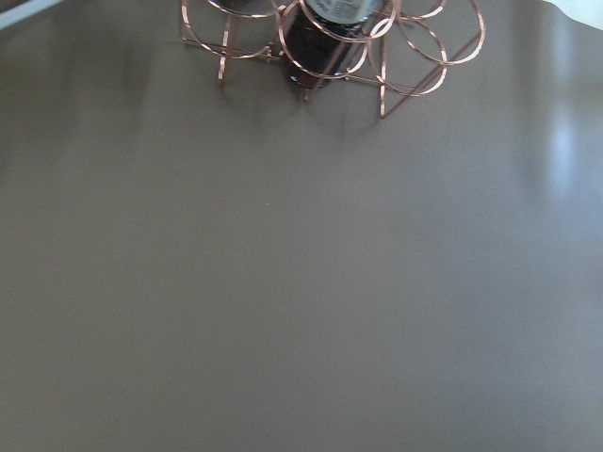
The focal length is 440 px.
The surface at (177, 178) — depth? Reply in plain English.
Roughly 411 millimetres.
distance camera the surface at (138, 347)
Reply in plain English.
Maybe 377 millimetres.
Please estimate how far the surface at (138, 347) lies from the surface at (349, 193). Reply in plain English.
It comes to 249 millimetres.
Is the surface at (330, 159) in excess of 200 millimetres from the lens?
Yes.
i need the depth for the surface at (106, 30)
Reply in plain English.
Its depth is about 417 millimetres.
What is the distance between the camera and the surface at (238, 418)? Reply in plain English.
Somewhere near 389 millimetres.
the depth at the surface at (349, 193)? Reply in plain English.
Its depth is about 457 millimetres.
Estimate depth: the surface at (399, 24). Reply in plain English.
Depth: 510 millimetres.
